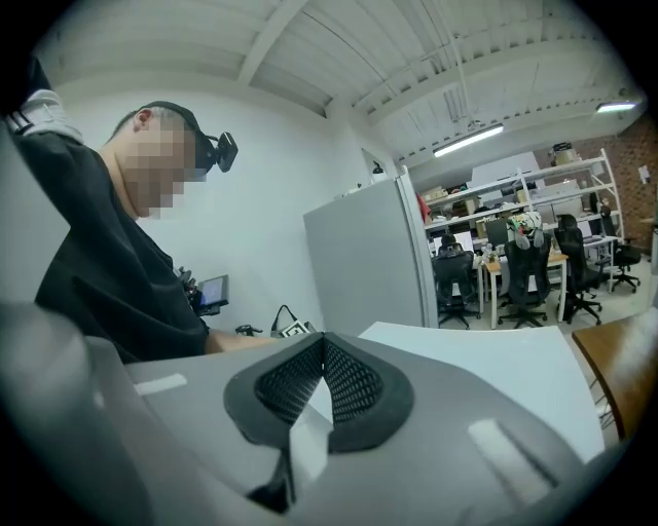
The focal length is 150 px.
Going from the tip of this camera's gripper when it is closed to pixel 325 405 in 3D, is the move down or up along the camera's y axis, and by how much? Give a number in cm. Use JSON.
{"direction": "down", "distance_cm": 17.7}

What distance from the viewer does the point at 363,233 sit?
617 millimetres

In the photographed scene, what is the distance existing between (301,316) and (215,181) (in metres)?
0.838

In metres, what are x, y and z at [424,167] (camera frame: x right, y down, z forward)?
(1.878, -1.844, 2.542)

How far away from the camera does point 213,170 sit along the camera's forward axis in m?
0.609

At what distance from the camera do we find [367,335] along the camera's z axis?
1.199 feet

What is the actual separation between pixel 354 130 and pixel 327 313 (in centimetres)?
149.9

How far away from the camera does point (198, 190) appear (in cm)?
56.3

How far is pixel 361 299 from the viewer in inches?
25.79

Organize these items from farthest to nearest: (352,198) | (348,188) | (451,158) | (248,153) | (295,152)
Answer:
(451,158) > (348,188) > (295,152) > (248,153) > (352,198)

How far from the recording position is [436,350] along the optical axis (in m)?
0.230

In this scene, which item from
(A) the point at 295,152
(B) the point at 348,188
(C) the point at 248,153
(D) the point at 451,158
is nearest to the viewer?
(C) the point at 248,153

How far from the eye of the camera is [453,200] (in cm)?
219.5

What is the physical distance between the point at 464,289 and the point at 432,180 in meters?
2.394

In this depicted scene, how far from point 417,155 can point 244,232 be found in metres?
3.248

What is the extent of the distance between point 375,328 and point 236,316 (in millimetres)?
587

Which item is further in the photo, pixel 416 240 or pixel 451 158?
pixel 451 158

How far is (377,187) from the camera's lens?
0.557m

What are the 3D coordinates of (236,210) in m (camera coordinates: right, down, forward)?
(-0.450, -0.251, 0.683)

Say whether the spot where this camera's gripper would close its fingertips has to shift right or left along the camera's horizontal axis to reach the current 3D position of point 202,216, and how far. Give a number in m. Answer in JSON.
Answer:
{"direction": "left", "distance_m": 0.558}

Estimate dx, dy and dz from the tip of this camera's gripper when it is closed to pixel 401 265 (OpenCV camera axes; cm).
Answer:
(27.3, -3.7, 43.7)

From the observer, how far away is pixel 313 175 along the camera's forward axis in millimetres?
1049

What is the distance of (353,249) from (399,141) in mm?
2523

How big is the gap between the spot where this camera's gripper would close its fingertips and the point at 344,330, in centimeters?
68.5

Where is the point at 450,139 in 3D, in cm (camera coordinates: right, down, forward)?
(210.5, -211.1, 187.0)

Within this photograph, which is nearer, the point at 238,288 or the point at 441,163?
the point at 238,288

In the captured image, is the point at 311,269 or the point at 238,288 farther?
the point at 311,269
